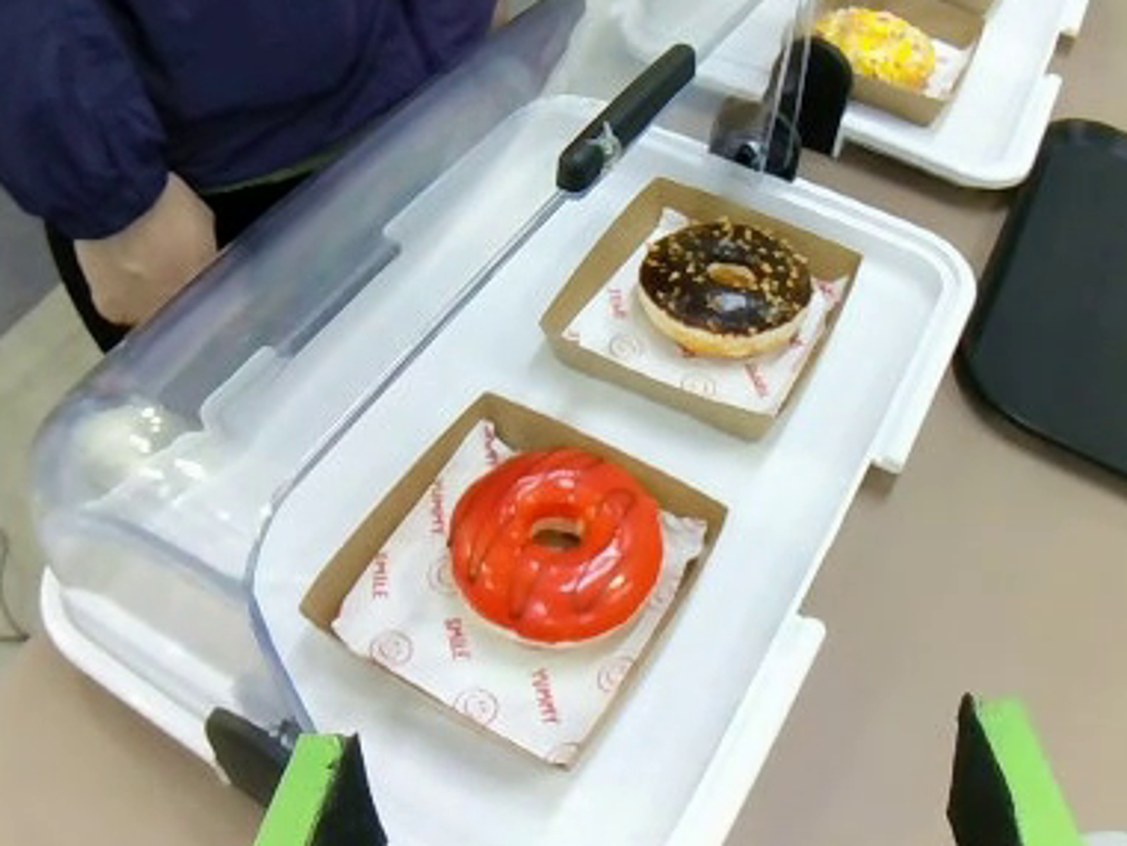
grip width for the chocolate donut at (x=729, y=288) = 9 centimeters.
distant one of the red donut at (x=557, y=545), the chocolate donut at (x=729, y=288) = The chocolate donut.
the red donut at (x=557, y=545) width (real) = 9 centimeters.
